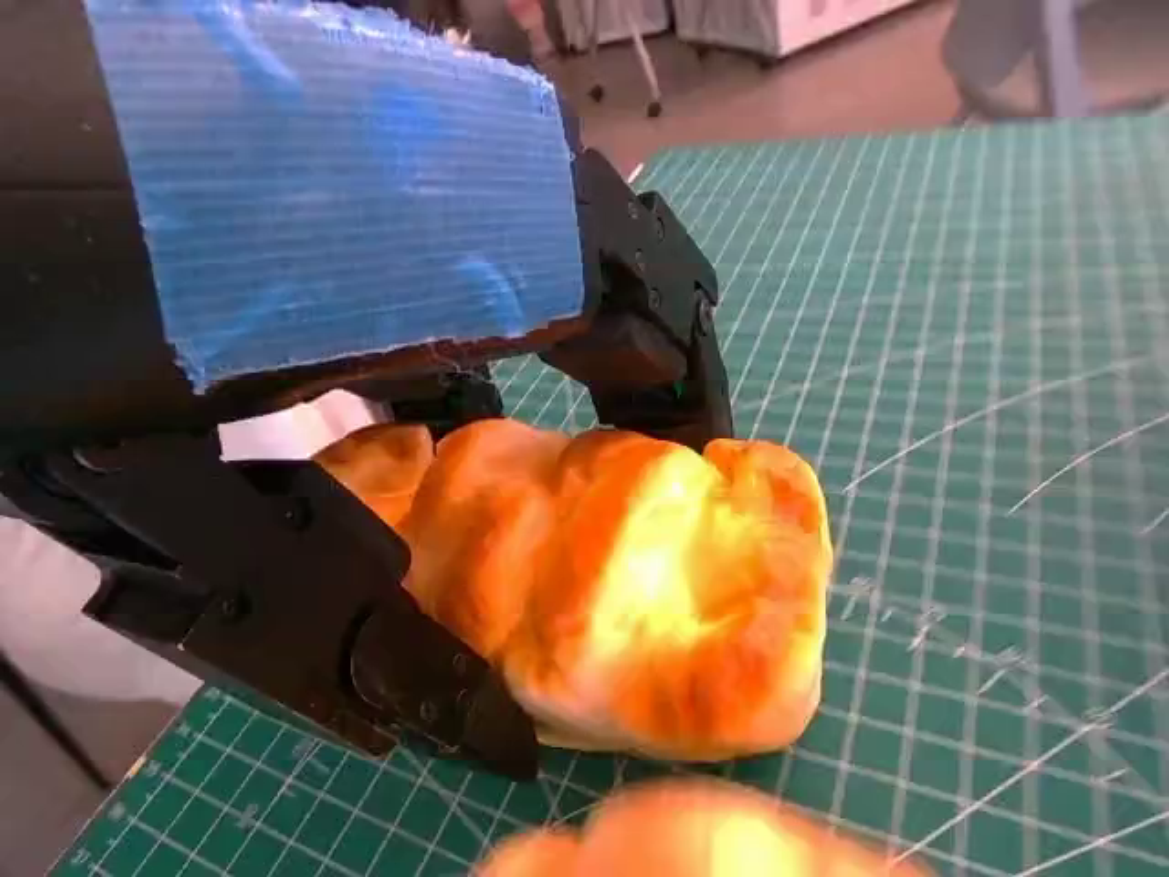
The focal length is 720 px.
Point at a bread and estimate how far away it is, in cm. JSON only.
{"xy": [640, 580], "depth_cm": 11.7}
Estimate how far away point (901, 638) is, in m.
0.145
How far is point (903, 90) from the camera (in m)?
1.983
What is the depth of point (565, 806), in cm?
13.5
